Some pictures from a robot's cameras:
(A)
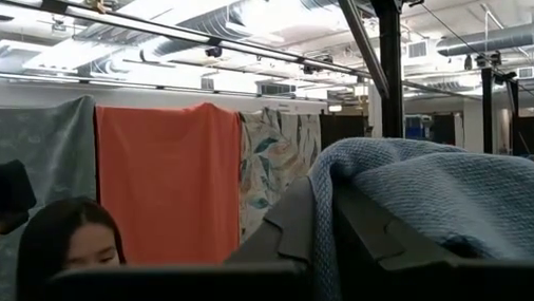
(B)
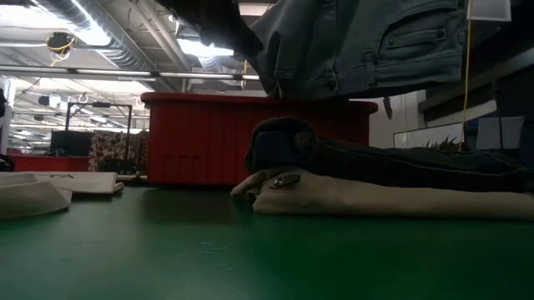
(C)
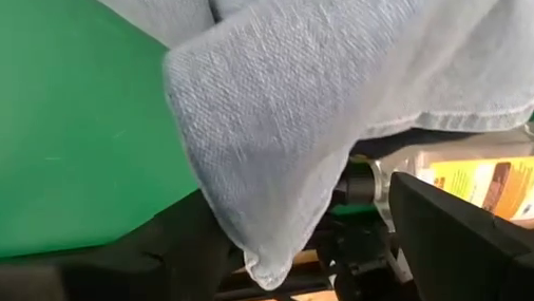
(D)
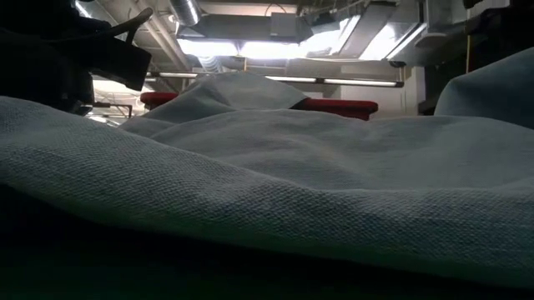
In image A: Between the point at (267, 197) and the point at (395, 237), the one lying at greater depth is the point at (267, 197).
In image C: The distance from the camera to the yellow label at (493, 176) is 244 millimeters.
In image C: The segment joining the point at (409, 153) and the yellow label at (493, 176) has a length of 74 millimeters.
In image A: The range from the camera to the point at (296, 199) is 84 millimeters.
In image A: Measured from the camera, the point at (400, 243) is 62 millimeters away.
